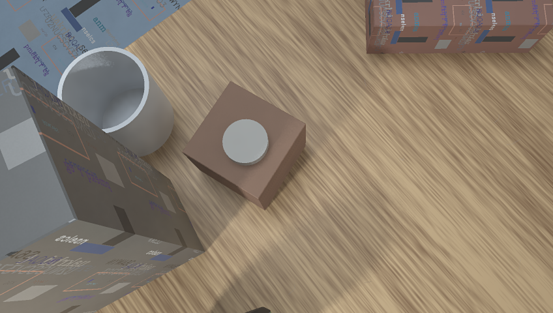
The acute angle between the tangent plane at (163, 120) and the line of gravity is 1°.
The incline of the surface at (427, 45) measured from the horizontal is 90°.
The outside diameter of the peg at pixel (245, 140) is 1.3 inches.
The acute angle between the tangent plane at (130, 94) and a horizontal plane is 0°.
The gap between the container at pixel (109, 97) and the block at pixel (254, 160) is 1.6 inches.
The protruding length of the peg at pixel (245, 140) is 0.3 inches.
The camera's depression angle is 75°.
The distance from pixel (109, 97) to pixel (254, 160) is 6.7 inches.
